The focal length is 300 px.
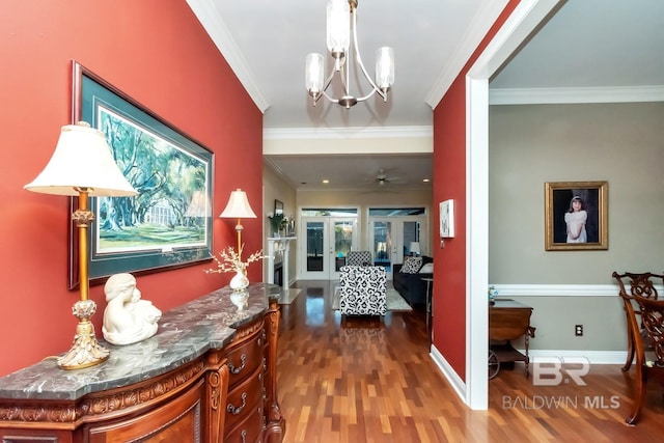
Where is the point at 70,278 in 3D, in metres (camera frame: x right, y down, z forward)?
(-0.91, 0.20, 1.05)

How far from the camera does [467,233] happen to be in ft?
8.18

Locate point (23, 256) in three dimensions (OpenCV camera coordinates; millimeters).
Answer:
(-932, 107, 913)

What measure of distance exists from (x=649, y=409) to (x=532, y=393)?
2.70ft

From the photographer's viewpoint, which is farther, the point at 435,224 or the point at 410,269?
the point at 410,269

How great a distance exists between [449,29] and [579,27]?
0.97m

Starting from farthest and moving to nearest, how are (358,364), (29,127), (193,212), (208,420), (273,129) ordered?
(273,129)
(358,364)
(193,212)
(208,420)
(29,127)

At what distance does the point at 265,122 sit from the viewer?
4156mm

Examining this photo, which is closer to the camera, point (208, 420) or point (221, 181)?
point (208, 420)

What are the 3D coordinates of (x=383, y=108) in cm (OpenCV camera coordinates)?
(62, -136, 364)

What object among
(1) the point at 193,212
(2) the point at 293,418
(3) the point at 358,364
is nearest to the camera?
(1) the point at 193,212

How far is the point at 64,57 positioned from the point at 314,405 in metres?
2.69

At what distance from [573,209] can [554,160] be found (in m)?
0.57

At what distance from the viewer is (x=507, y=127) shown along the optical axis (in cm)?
339

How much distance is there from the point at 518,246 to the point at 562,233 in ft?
1.65

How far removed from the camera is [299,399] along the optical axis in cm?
260

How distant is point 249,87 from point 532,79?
9.44 ft

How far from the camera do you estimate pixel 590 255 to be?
3.33 m

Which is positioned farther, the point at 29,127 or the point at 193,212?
the point at 193,212

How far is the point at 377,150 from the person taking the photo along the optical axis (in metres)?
4.24

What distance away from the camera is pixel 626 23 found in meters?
2.25

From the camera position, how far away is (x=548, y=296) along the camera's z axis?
132 inches

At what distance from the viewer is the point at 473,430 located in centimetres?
221
